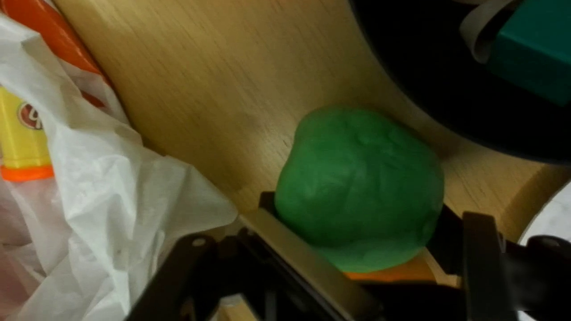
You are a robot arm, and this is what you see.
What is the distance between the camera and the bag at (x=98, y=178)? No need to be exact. approximately 149 mm
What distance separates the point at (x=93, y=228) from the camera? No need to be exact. approximately 149 mm
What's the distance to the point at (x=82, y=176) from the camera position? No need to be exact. approximately 148 mm
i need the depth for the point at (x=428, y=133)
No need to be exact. approximately 178 mm
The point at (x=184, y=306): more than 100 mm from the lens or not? no
